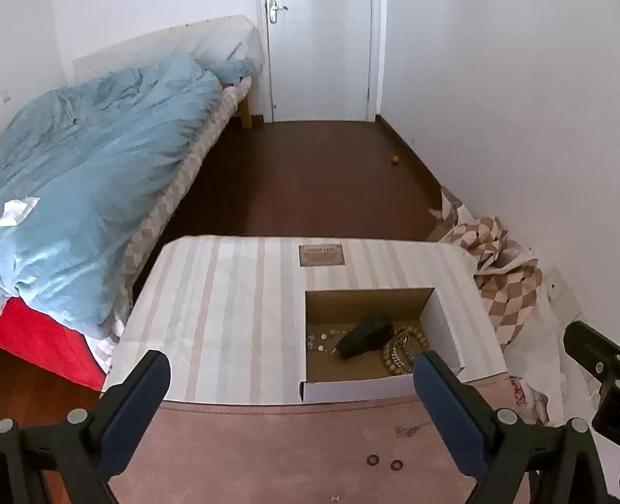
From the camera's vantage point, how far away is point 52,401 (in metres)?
0.623

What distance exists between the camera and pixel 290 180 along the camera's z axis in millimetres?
1598

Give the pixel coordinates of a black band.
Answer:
[363,334]

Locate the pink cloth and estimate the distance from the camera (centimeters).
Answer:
[277, 471], 26.0 centimeters

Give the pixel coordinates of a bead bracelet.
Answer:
(405, 349)

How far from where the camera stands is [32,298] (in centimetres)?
31.5

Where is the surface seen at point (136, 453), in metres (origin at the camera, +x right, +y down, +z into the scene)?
(-0.202, 0.238, 0.252)

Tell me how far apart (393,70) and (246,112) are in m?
1.170

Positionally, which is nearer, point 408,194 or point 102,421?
point 102,421

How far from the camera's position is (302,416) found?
1.020 feet

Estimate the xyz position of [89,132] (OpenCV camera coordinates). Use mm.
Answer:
(-778, -442, 799)

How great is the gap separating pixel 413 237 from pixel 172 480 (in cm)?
124.2

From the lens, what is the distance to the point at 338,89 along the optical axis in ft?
7.117

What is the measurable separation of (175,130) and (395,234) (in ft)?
3.160

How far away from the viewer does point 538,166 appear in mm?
728

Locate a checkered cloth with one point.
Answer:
(502, 285)

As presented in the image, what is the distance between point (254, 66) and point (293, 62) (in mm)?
351

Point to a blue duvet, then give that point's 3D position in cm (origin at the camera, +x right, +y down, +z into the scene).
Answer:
(57,197), at (-43.4, -10.2, 37.9)

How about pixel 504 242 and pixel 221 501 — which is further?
pixel 504 242

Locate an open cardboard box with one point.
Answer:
[405,313]

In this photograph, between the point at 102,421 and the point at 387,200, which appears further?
the point at 387,200

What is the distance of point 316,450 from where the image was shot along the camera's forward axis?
0.917 ft

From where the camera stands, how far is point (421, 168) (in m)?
1.649
